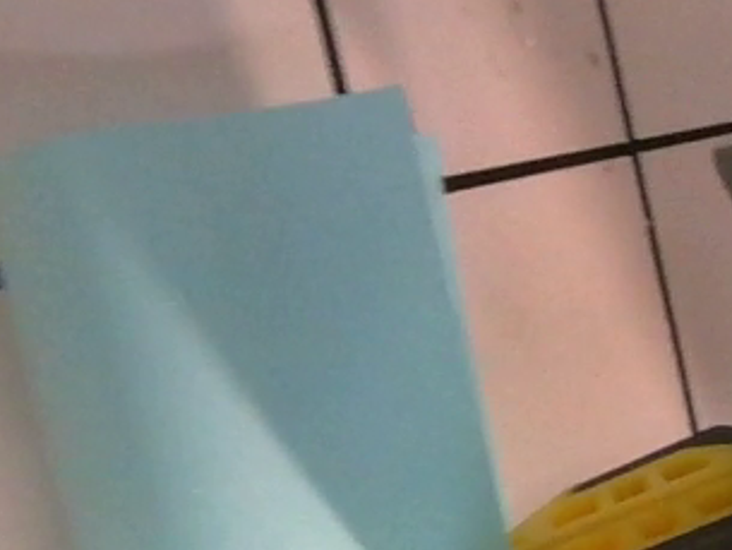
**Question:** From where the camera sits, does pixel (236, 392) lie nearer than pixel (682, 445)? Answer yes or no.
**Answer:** Yes

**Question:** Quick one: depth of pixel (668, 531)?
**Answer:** 16.3 centimeters

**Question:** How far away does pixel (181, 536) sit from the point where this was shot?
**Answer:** 16.0 centimeters

